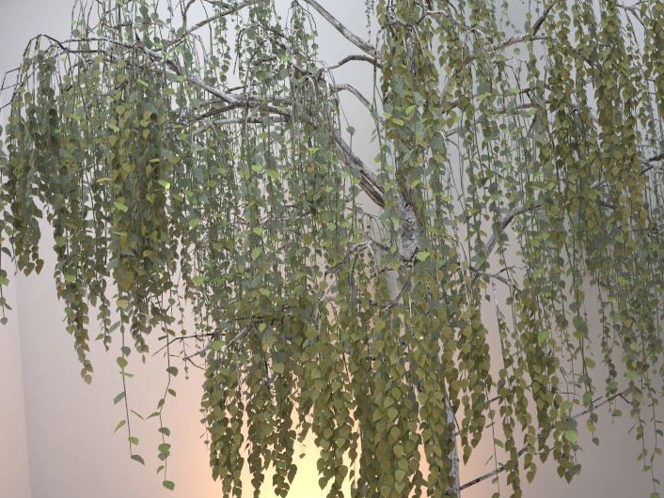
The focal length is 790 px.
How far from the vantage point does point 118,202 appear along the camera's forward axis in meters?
1.97

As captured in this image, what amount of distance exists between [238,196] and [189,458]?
1895mm

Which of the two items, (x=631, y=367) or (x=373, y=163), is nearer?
(x=631, y=367)

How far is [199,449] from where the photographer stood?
3.74 meters

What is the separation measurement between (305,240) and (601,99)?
78cm

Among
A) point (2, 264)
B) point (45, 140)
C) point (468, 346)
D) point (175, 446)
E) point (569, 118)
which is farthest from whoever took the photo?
point (2, 264)

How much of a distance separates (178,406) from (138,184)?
1.94m

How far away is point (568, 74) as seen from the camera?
1826mm

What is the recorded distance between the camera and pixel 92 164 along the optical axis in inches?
88.4

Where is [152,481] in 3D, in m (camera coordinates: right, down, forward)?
(-0.77, 1.06, 3.86)

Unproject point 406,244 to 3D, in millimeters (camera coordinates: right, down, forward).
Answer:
(239, -15, 2655)

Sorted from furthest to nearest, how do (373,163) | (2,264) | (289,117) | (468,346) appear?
(2,264) > (373,163) > (289,117) > (468,346)

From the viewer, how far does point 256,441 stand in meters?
1.96

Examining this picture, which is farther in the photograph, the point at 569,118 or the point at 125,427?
the point at 125,427

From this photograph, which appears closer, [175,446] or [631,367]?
[631,367]

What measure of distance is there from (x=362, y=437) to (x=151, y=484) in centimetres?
231

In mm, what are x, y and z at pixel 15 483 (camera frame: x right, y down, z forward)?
(-1405, 1106, 4155)

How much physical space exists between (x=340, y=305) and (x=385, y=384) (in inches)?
11.0

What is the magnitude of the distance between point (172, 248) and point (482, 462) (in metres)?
1.40

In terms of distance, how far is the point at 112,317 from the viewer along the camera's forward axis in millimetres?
4064

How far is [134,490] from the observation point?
3.90 metres

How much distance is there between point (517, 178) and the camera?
310 cm

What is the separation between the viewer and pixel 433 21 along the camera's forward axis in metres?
3.37
